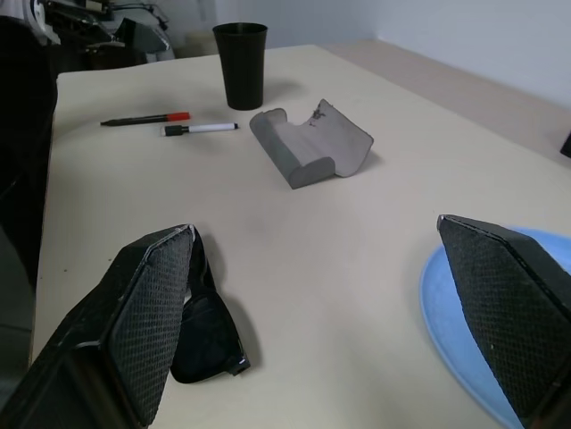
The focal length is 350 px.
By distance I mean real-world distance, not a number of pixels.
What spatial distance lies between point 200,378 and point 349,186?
10.39 inches

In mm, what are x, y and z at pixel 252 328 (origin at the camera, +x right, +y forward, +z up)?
(-22, 266, -86)

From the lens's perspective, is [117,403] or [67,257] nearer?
[117,403]

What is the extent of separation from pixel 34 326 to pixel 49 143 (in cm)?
33.6

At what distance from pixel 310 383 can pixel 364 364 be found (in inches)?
1.59

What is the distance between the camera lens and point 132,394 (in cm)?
6.2

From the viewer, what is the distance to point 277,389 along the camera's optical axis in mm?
231

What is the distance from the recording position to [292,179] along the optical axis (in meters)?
0.390

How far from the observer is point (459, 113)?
585 millimetres

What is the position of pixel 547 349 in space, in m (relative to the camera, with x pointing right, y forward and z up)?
(0.046, 0.061, -0.023)

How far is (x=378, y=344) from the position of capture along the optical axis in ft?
0.830

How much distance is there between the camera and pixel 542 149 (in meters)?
0.485

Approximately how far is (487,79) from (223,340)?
2.326 feet

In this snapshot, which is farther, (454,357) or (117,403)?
(454,357)

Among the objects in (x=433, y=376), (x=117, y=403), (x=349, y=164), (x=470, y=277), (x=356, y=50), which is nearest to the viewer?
(x=117, y=403)

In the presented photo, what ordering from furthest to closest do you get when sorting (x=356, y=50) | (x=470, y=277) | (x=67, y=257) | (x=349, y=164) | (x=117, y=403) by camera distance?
(x=356, y=50) > (x=349, y=164) > (x=67, y=257) > (x=470, y=277) > (x=117, y=403)

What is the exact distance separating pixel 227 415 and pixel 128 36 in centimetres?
37.2

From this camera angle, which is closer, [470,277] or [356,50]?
[470,277]

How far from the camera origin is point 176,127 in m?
0.496

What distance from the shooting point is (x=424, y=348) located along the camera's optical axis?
24.9cm

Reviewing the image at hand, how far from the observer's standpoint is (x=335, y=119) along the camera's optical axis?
48.7 cm

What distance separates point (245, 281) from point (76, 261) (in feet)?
0.531

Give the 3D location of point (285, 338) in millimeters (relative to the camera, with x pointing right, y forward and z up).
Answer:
(3, 259, -91)
